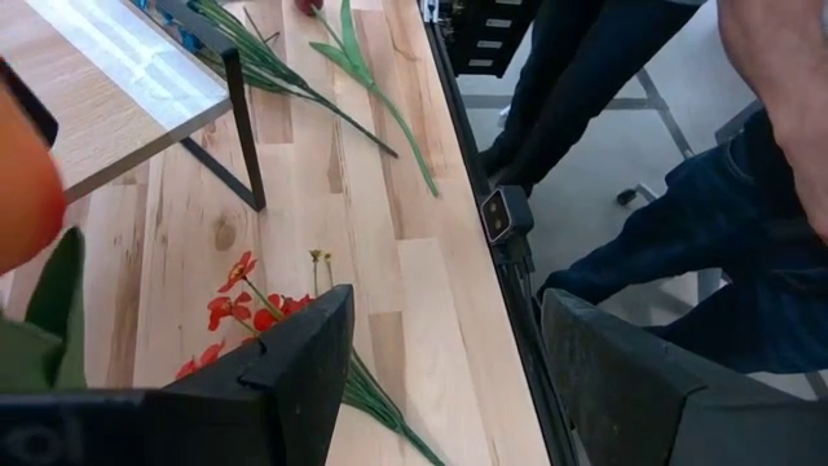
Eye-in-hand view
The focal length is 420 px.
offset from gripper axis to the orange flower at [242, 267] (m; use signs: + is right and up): (-0.142, -0.074)
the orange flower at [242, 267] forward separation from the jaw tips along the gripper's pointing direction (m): 0.190
